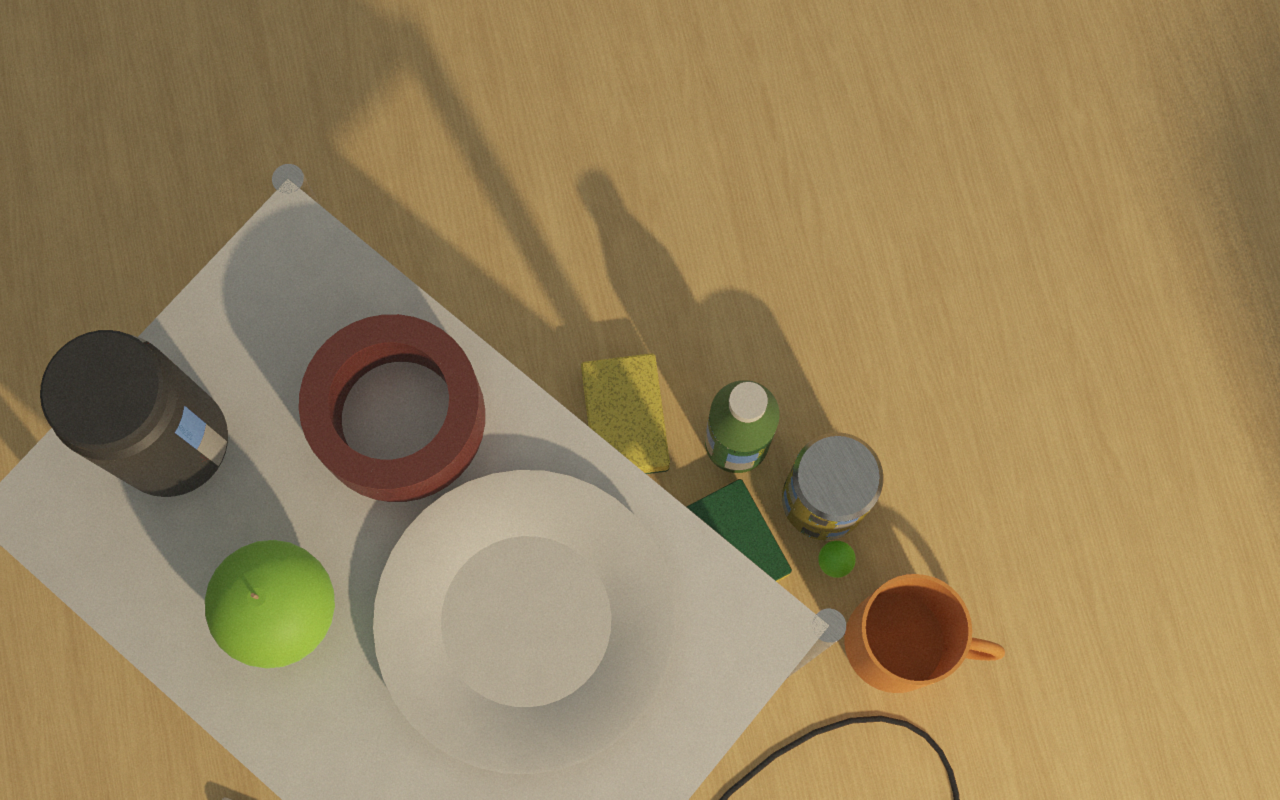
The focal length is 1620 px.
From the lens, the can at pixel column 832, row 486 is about 4 feet away.
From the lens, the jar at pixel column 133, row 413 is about 3 feet away.
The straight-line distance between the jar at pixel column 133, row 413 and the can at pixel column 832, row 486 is 2 feet.
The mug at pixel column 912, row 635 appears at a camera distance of 5 feet.
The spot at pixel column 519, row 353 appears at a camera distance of 5 feet.
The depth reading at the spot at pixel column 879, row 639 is 5 feet.
